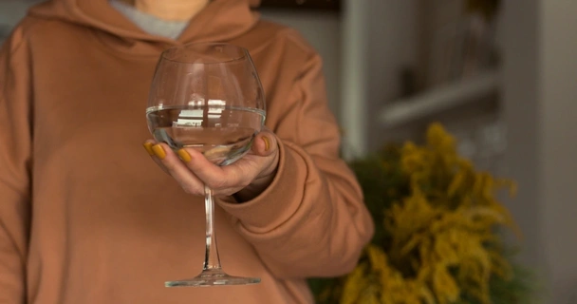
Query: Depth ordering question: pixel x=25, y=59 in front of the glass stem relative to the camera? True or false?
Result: false
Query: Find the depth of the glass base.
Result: 0.97 m
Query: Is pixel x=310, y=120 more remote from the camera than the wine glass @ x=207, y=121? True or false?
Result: true
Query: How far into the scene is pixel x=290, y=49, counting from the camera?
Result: 1.32 m
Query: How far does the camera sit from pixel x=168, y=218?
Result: 1.23 m
